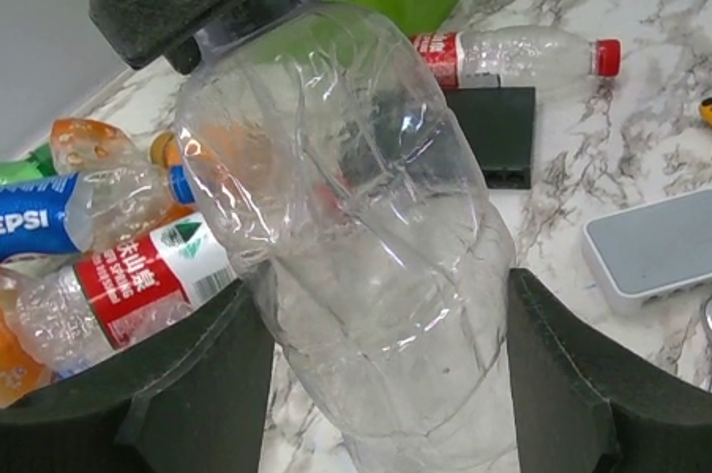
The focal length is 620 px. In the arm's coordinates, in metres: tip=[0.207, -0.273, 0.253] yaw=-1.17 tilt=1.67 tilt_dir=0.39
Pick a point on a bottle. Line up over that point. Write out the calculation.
Bottle: at (337, 177)
Spot straight below the gripper: (392, 283)
Gap right in the image: about -0.005 m
Gap up in the image: about 0.002 m
Image right, in the arm's axes = (cos(yaw), sin(yaw)) = (cos(-1.17), sin(-1.17)) = (0.390, -0.921)
Image up, in the arm's axes = (-sin(yaw), cos(yaw)) = (0.921, 0.390)
Move = gap right * image right + gap up * image up = -0.005 * (0.390, -0.921) + 0.002 * (0.921, 0.390) = (0.000, 0.005) m
Goal = tip + move = (0.207, -0.273) + (0.000, 0.005) = (0.207, -0.268) m
Length of the move = sqrt(0.000^2 + 0.005^2) = 0.005 m
Lined up to begin with (within 0.02 m)? 0.005 < 0.02, so yes
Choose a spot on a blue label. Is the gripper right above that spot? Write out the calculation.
Blue label: at (7, 221)
Spot straight below the gripper: (392, 283)
Gap right in the image: about -0.315 m
Gap up in the image: about 0.208 m
Image right, in the arm's axes = (cos(yaw), sin(yaw)) = (cos(-1.17), sin(-1.17)) = (0.390, -0.921)
Image up, in the arm's axes = (-sin(yaw), cos(yaw)) = (0.921, 0.390)
Move = gap right * image right + gap up * image up = -0.315 * (0.390, -0.921) + 0.208 * (0.921, 0.390) = (0.069, 0.371) m
Goal = tip + move = (0.207, -0.273) + (0.069, 0.371) = (0.276, 0.098) m
Length of the move = sqrt(0.069^2 + 0.371^2) = 0.377 m
Lined up (within 0.02 m)? 0.377 >= 0.02, so no
